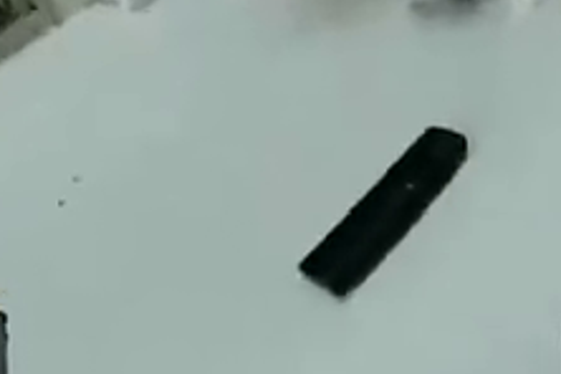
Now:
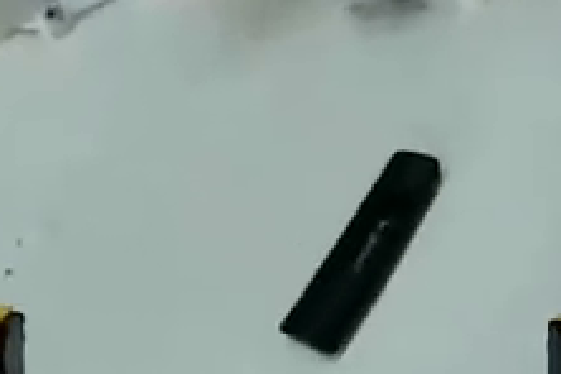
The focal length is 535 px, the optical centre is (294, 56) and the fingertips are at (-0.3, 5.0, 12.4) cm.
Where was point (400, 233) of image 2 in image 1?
[422, 196]
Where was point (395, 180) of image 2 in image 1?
[423, 151]
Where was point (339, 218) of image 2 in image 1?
[371, 181]
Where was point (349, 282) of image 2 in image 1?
[368, 234]
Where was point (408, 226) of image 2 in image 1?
[430, 190]
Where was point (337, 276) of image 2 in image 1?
[357, 229]
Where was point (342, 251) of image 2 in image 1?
[365, 207]
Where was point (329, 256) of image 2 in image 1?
[353, 210]
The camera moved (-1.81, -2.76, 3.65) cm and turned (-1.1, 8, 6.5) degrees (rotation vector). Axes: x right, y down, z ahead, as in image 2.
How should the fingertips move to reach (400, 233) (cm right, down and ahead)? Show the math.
Same point in image 1: (422, 196)
Lens distortion: small
With the camera's turn undone = (422, 196) rotated by (1.1, -8, -6.5) degrees = (359, 171)
Shift in y = 171 - 233 = -62 px
Pixels from centre = 171 - 56 = 115 px
Depth = (focal length × move down - pixels from centre × move ahead) / shift = (535 × (-2.76) - 115 × 3.65) / (-62) = (-1476.6 - 419.75) / (-62) = -1896.35 / (-62) = 30.6 cm
Right of the camera ≈ 6.4 cm
Down from the camera ≈ 10.7 cm
From the fingertips = (right, down, depth) - fingertips = (6.4, 10.7, 30.6) - (-0.3, 5.0, 12.4) = (6.7, 5.7, 18.2) cm
Between the fingers? no
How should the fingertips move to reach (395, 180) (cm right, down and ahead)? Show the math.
Same point in image 1: (423, 151)
Lens distortion: small
With the camera's turn undone = (423, 151) rotated by (1.1, -8, -6.5) degrees = (355, 128)
Shift in y = 128 - 180 = -52 px
Pixels from centre = 128 - 56 = 72 px
Depth = (focal length × move down - pixels from centre × move ahead) / shift = (535 × (-2.76) - 72 × 3.65) / (-52) = (-1476.6 - 262.8) / (-52) = -1739.4 / (-52) = 33.5 cm
Right of the camera ≈ 6.5 cm
Down from the camera ≈ 8.0 cm
From the fingertips = (right, down, depth) - fingertips = (6.5, 8.0, 33.5) - (-0.3, 5.0, 12.4) = (6.8, 3.0, 21.1) cm
Between the fingers? no
